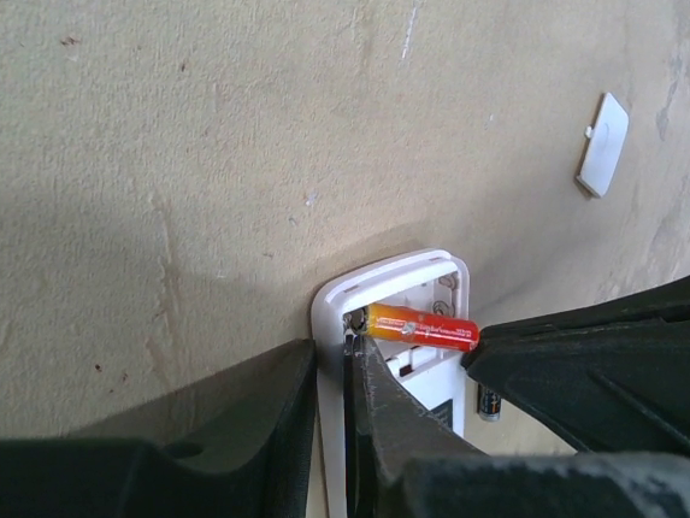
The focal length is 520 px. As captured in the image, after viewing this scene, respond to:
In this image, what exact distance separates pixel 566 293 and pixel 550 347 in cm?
14.7

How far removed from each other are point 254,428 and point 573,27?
0.226m

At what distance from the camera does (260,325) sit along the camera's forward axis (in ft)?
0.453

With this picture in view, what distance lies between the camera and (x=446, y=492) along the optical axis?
0.032 m

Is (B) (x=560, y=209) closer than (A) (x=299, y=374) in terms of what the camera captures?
No

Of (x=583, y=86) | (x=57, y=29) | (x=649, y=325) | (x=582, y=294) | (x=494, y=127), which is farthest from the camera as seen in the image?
(x=582, y=294)

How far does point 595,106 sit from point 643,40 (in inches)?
2.80

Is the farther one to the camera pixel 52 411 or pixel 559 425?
pixel 559 425

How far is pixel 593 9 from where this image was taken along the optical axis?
23.4 cm

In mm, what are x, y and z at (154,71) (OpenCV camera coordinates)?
(-38, -37, 104)

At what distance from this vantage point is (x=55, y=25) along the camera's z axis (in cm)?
9.1

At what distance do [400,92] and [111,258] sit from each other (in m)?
0.095

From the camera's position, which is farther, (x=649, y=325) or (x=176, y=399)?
(x=649, y=325)

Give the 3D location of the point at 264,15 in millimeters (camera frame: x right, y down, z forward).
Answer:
(-18, -56, 118)

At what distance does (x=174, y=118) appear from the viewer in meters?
0.109

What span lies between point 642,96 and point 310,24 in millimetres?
268

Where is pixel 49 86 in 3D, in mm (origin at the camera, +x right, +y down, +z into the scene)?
(-52, -30, 92)

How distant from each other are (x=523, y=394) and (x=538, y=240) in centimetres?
10.4

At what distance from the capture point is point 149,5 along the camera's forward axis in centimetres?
10.1

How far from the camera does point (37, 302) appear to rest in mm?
99

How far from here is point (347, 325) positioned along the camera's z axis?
5.77 inches

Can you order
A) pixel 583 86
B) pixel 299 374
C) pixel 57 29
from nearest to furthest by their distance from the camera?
pixel 57 29 → pixel 299 374 → pixel 583 86

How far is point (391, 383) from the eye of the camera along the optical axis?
0.105 metres
